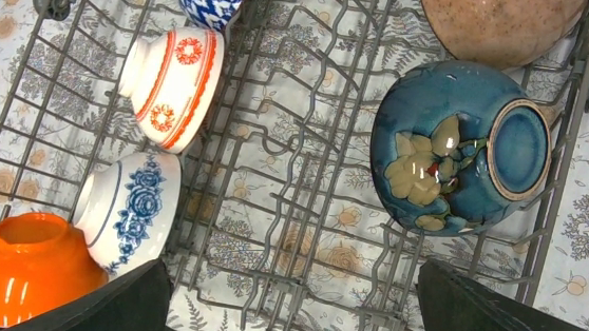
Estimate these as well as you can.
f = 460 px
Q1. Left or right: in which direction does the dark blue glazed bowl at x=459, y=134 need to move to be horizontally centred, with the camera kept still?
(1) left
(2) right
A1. 1

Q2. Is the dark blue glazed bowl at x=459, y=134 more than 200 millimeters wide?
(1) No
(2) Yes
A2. 1

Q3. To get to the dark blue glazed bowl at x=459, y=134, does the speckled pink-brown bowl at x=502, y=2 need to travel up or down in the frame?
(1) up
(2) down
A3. 2

